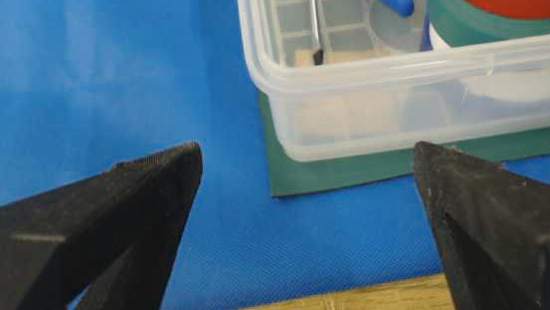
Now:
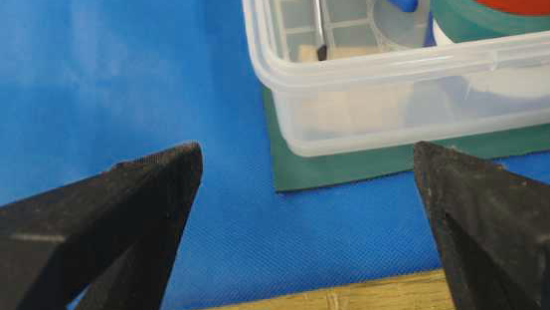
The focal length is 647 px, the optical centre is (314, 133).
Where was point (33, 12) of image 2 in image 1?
[28, 17]
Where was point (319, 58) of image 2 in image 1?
[315, 62]
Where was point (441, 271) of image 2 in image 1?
[439, 276]
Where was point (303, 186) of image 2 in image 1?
[300, 191]
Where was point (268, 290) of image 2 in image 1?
[264, 296]
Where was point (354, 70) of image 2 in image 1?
[351, 74]
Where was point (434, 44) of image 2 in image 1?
[431, 48]
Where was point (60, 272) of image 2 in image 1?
on the gripper
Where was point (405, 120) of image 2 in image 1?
[402, 124]
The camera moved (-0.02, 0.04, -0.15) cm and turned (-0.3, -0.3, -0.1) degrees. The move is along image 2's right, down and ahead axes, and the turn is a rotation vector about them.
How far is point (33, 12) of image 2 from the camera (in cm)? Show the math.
In image 1: (28, 17)
Lens distortion: small
Without the rotation = (28, 17) rotated by (0.3, 0.3, 0.1) degrees = (32, 13)
Parallax in x = 32 - 33 = -1 px, too small to triangulate
Depth by eye ≈ 36.2 cm
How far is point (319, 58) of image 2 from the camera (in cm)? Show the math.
In image 1: (315, 62)
Lens distortion: small
Without the rotation = (315, 62) rotated by (0.3, 0.3, 0.1) degrees = (319, 59)
Parallax in y = 59 - 58 = 1 px, too small to triangulate
Depth by eye ≈ 33.2 cm
